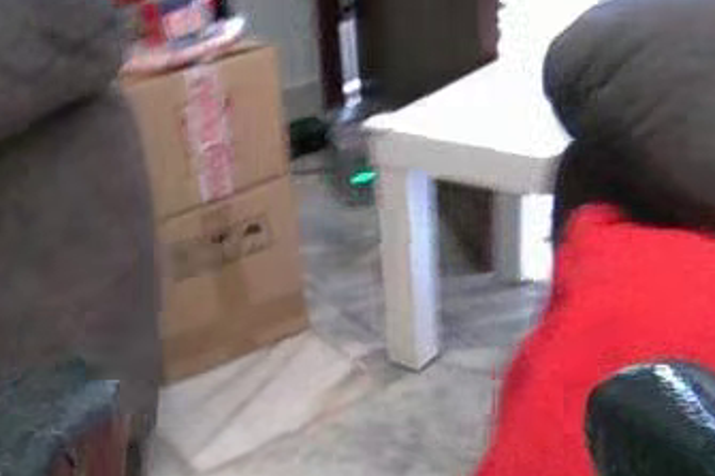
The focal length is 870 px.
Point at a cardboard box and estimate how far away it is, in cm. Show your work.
Pixel: (231, 250)
Edge pixels: (223, 202), (236, 355)
Size in pixels = √((236 - 223)² + (355 - 202)²) = 154 px
Physical size ≈ 22.0 cm
Depth = focal length · physical size / size in pixels = 870 · 22.0 / 154 = 124.3 cm
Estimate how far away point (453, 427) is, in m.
1.05
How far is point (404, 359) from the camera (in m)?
1.16
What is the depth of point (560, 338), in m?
0.47
